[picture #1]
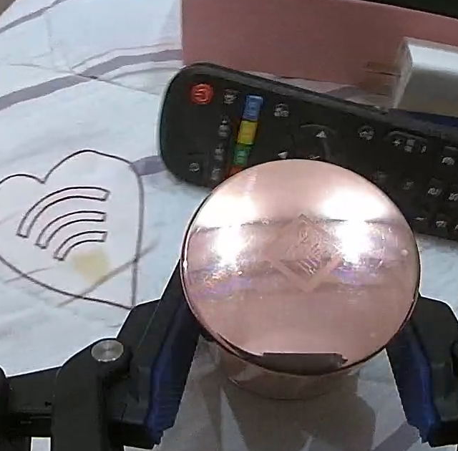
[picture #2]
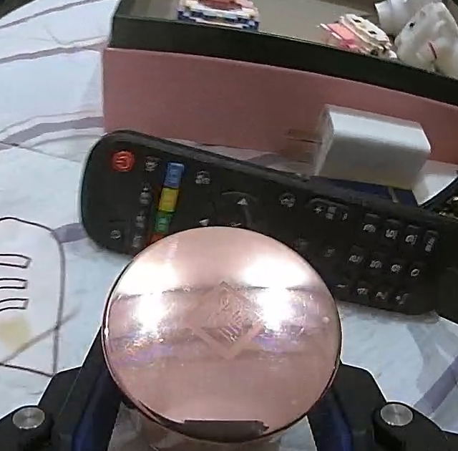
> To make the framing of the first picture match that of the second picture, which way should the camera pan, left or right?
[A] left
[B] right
[B] right
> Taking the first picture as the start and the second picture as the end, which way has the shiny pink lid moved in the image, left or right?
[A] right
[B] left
[B] left
